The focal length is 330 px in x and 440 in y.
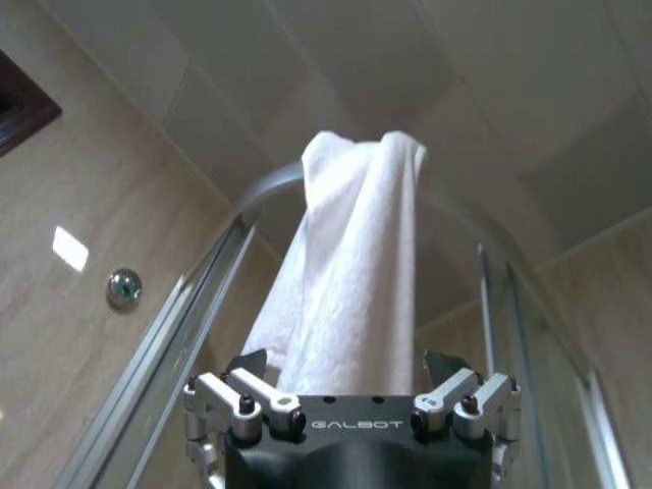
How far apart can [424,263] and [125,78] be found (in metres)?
1.159

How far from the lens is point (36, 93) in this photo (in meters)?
0.996

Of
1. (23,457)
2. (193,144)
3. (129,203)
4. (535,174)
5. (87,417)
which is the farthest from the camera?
(193,144)

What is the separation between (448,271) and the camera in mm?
1188

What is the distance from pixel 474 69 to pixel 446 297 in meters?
0.630

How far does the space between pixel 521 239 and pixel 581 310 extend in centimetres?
21.9

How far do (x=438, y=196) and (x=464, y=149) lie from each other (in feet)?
1.252

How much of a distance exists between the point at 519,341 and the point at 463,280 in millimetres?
631

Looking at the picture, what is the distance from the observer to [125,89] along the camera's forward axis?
1182 millimetres

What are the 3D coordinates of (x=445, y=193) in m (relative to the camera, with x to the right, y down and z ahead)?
(0.235, -0.079, 0.653)

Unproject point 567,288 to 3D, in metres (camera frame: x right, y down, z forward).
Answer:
(0.730, 0.096, 0.992)

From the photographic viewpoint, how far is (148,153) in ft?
3.845

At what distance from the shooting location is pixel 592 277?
3.127 feet

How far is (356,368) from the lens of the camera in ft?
0.940

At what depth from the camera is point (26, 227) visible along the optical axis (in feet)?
2.852

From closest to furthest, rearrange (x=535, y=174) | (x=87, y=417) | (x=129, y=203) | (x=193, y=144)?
(x=87, y=417) < (x=535, y=174) < (x=129, y=203) < (x=193, y=144)

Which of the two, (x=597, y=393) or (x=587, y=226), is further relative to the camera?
(x=587, y=226)

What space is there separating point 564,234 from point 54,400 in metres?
1.414

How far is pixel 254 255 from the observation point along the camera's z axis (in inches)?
52.27

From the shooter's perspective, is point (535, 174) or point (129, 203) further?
point (129, 203)

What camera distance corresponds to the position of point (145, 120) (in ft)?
3.967

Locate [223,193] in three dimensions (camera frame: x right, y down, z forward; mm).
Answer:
(-399, -157, 1296)

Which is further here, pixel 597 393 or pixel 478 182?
pixel 478 182
